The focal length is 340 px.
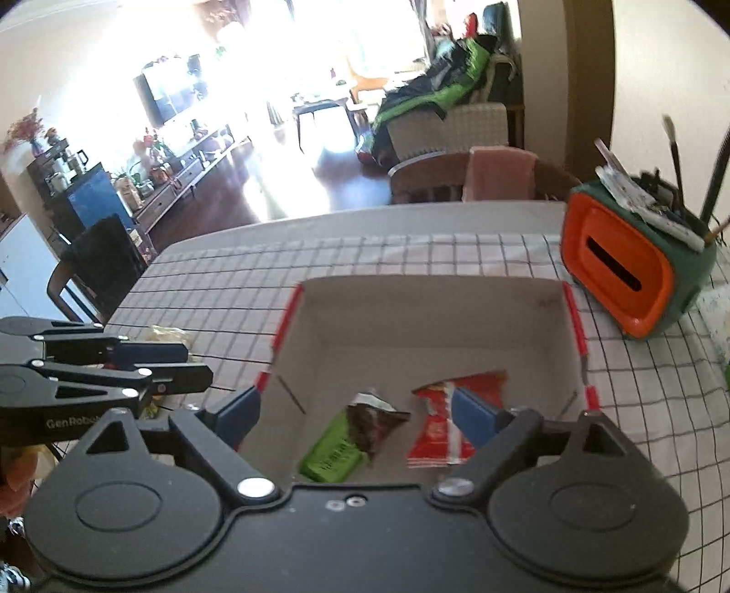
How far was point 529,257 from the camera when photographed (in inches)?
18.44

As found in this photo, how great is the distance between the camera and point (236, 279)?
1.903 feet

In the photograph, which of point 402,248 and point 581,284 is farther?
point 402,248

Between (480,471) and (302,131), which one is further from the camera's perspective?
(302,131)

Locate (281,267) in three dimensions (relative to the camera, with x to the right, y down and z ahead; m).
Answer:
(-0.132, -0.079, 0.573)

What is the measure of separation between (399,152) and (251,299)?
1.666 m

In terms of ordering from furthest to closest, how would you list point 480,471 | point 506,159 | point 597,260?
point 506,159, point 597,260, point 480,471

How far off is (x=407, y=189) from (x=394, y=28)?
4.316m

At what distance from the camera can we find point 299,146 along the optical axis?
3.494 meters

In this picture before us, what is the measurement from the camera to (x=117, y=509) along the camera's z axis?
0.041m

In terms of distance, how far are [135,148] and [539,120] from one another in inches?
133.86

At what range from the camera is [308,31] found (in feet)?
10.965

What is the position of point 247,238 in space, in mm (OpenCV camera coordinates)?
(-231, -158, 675)

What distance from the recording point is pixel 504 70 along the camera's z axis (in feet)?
4.770

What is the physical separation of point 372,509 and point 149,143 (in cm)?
371.7

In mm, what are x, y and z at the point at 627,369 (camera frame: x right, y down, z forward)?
(322, 66, 309)

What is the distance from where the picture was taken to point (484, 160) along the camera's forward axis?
2.209 ft

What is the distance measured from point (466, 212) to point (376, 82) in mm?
4240

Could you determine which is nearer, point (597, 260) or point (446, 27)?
point (597, 260)

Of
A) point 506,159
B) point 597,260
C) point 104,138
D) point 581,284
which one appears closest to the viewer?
point 597,260

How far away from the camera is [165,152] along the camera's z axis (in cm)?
273.5

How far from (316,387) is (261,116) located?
4896 mm

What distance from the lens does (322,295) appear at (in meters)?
0.370
